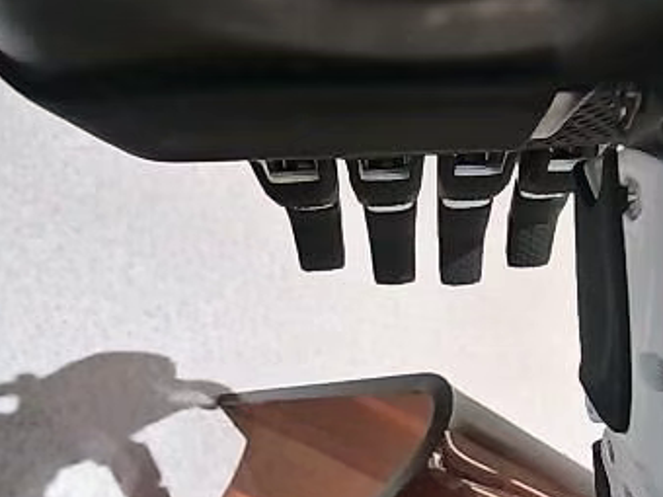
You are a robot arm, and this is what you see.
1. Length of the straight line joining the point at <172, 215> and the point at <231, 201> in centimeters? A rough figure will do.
~6 cm
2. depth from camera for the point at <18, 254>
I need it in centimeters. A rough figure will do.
~55 cm
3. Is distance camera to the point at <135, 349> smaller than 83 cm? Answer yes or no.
Yes
